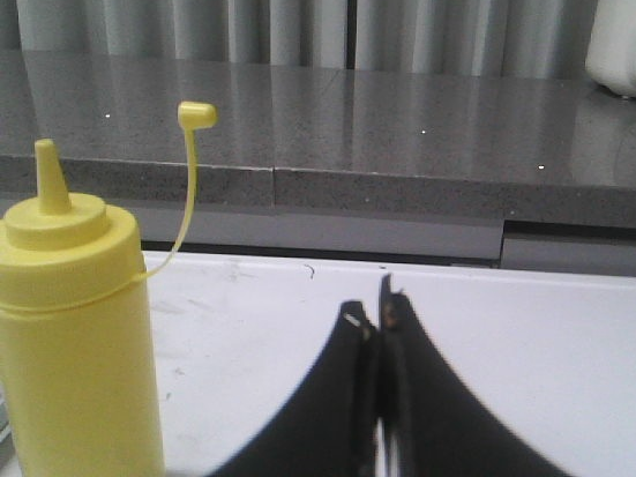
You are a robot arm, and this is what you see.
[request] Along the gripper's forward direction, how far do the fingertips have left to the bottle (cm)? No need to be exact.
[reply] 9
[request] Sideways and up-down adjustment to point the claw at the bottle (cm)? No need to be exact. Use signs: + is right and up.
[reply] -12, -8
